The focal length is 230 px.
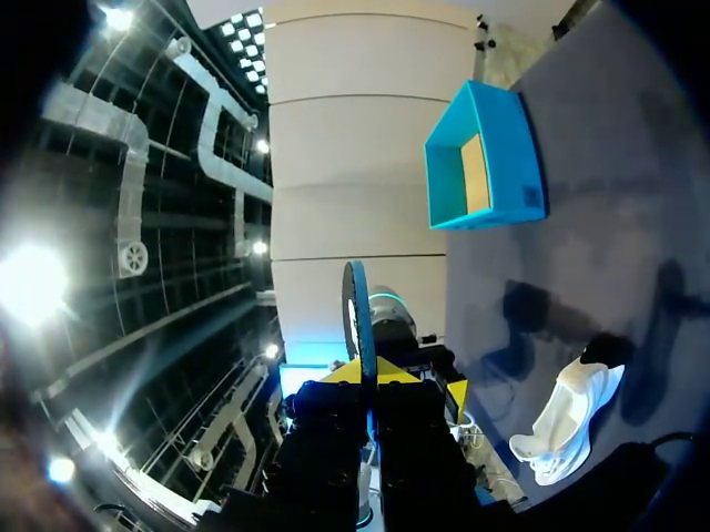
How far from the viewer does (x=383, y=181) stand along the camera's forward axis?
6.050 feet

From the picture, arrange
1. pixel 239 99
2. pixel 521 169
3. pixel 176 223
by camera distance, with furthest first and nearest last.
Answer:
1. pixel 239 99
2. pixel 176 223
3. pixel 521 169

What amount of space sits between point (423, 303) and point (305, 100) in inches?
82.19

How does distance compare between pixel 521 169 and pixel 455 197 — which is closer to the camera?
pixel 521 169

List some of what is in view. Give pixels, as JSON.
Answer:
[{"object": "insole", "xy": [357, 310]}]

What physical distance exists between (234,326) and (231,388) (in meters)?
1.391

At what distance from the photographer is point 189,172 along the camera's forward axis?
9.848 feet

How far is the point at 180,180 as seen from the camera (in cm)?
282.8

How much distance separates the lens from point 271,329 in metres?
5.696

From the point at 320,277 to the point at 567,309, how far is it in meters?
1.833

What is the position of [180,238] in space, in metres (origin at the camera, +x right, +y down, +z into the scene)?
(-3.362, -0.594, 3.081)

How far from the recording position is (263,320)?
5469 millimetres

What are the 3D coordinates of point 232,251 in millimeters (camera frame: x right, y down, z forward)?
(-3071, -476, 4527)

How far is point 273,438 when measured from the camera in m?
4.683

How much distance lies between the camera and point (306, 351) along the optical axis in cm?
214.9

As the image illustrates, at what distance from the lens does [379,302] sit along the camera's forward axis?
1.274 feet

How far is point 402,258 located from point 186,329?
3888mm

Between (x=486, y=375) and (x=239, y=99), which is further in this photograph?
(x=239, y=99)
